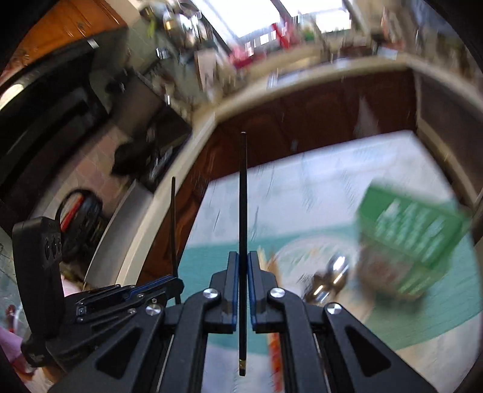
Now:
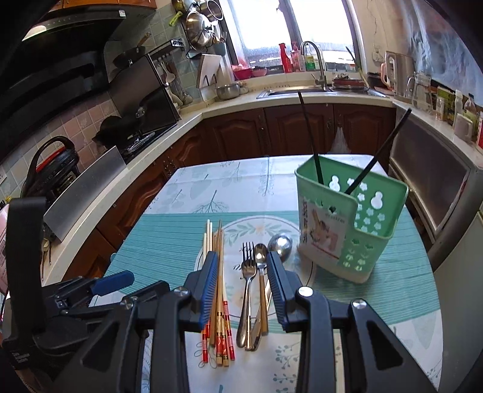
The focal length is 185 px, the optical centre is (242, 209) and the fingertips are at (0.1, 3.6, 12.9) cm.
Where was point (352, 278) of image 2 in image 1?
[407, 297]
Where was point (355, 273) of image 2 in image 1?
[411, 294]
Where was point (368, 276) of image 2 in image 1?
[422, 292]
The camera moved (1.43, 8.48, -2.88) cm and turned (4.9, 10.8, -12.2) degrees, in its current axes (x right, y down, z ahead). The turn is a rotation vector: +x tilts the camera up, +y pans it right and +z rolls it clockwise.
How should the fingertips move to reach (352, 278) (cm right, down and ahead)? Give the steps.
Match in image 1: (407, 297)
Lens distortion: too large to triangulate
Estimated depth ≈ 21.4 cm
Right of the camera ≈ 15.5 cm
Down from the camera ≈ 9.7 cm
Offset = (right, down, depth) - fingertips = (15.5, 9.7, 21.4) - (0.1, 3.6, 12.9) = (15.4, 6.1, 8.5) cm
Would the fingertips close on that exact spot? no
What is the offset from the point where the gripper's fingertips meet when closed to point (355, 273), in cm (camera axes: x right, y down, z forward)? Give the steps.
Match in image 1: (411, 294)
Lens distortion: too large to triangulate
Estimated depth ≈ 20.7 cm
Right of the camera ≈ 15.5 cm
Down from the camera ≈ 8.8 cm
Offset = (right, down, depth) - fingertips = (15.5, 8.8, 20.7) - (0.1, 3.6, 12.9) = (15.4, 5.2, 7.8) cm
Would the fingertips close on that exact spot? no
